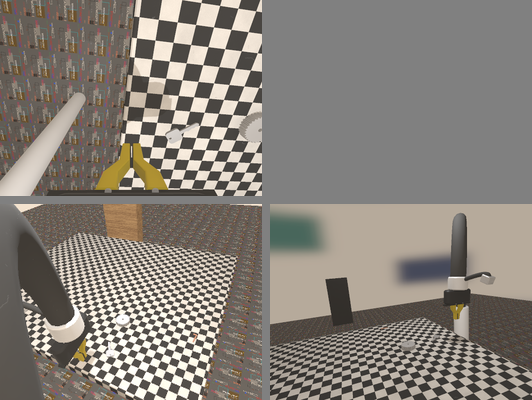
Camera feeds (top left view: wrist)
**Tell me if the gear @ (251, 128) is beyond 100 mm from the camera. Return a boolean.**
True

**Tell me if pixel (39, 114) is beyond 650 mm from the camera. Return a boolean.**
True

**Tell me if the key @ (178, 133) is beyond 320 mm from the camera. Return a boolean.**
False

**Tell me if pixel (59, 141) is beyond 1000 mm from the camera. Return a boolean.**
False

**Tell me if pixel (178, 100) is beyond 300 mm from the camera. Return a boolean.**
False

**Tell me if pixel (243, 179) is beyond 600 mm from the camera. Return a boolean.**
False

